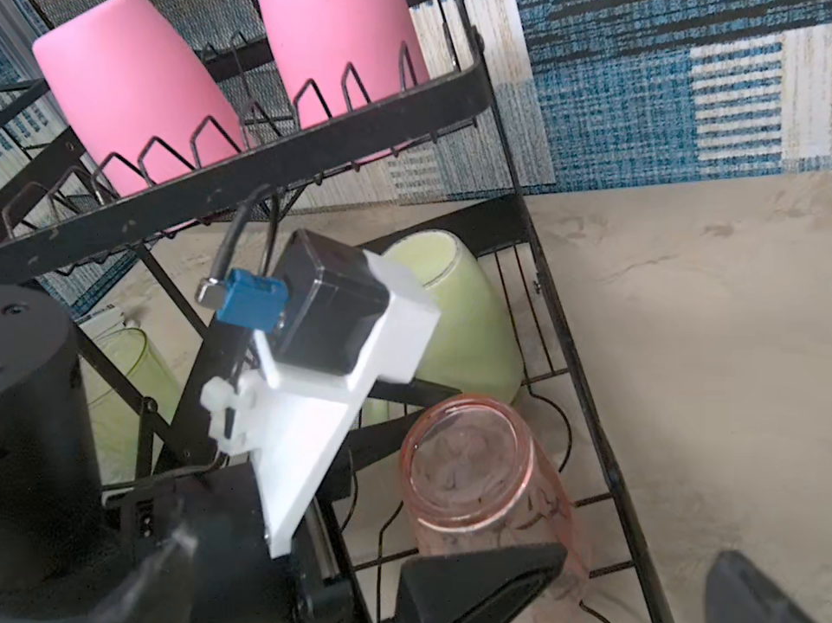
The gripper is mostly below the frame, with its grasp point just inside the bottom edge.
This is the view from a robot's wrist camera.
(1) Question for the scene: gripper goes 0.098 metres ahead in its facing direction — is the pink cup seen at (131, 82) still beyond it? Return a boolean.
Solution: True
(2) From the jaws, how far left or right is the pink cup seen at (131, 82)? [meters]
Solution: Left 0.159 metres.
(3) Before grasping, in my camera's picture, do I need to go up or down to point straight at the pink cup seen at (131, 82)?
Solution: Up.
